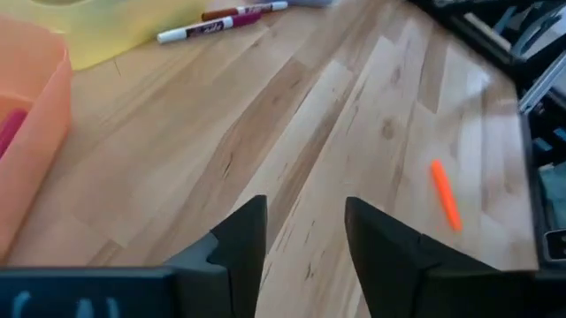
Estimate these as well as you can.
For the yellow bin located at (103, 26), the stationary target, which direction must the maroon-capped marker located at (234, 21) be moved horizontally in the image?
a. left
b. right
a. left
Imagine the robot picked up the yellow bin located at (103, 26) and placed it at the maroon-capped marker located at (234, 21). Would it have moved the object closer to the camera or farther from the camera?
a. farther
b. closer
a. farther
